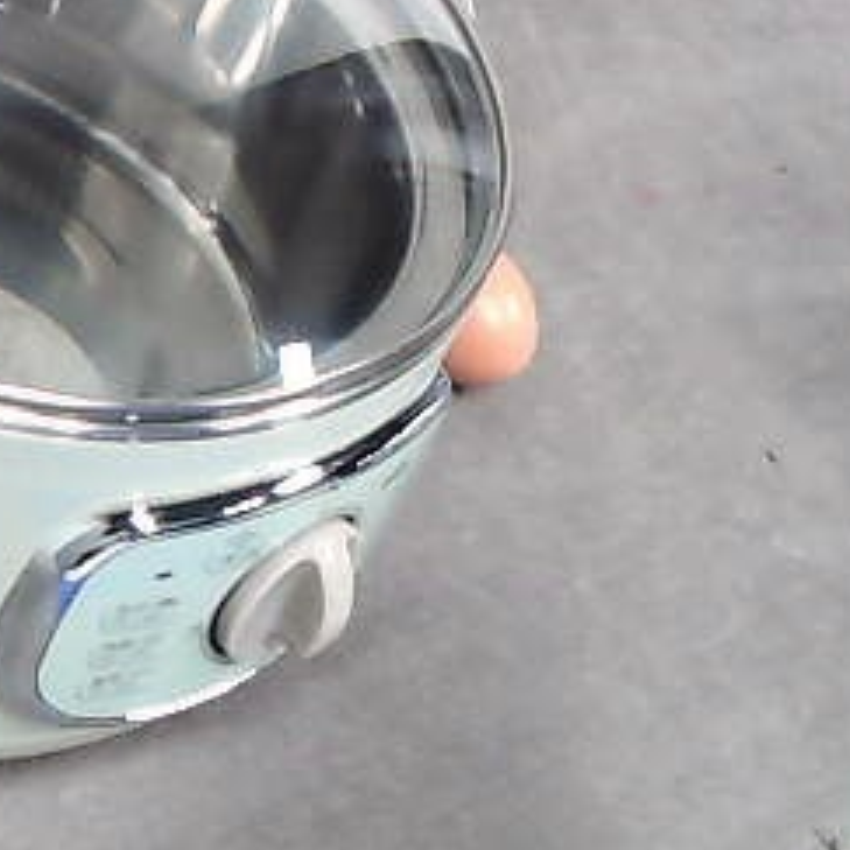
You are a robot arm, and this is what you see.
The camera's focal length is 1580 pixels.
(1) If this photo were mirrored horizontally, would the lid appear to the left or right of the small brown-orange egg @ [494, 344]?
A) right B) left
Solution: A)
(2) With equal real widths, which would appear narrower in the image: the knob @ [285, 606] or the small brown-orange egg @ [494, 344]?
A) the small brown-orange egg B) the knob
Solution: A)
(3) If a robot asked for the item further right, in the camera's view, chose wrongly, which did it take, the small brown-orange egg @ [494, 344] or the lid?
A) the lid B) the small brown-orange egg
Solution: A)
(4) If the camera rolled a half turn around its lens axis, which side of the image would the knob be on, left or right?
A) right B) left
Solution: A)
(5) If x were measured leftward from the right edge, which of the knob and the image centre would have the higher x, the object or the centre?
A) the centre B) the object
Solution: B)
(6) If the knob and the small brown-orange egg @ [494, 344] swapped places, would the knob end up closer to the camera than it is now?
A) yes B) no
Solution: B)
